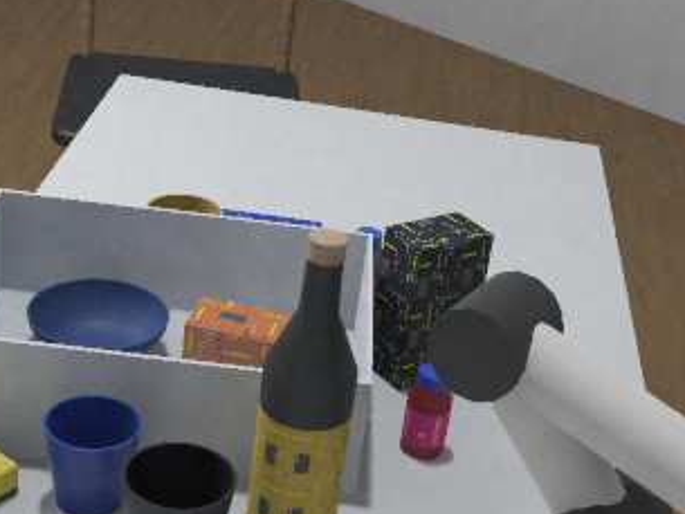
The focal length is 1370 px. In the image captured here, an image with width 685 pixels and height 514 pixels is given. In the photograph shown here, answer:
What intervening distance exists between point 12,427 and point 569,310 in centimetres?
69.5

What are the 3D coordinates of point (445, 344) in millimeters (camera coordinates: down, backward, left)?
(63, -979, -74)

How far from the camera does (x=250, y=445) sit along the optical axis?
1.23 meters

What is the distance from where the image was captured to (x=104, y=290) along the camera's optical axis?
4.750 ft

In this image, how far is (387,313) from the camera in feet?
4.60

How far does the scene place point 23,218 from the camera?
145.6 cm

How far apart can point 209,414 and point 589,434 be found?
0.39 meters

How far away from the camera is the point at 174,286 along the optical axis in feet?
4.88

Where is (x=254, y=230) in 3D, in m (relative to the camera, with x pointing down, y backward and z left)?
(-0.029, -1.456, 0.093)

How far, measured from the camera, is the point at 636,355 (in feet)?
5.06

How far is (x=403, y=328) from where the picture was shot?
1385 mm

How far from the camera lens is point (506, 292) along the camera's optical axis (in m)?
0.99

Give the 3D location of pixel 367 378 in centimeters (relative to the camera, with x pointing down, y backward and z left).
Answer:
(10.7, -120.1, -2.2)

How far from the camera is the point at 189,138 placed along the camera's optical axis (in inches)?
76.35
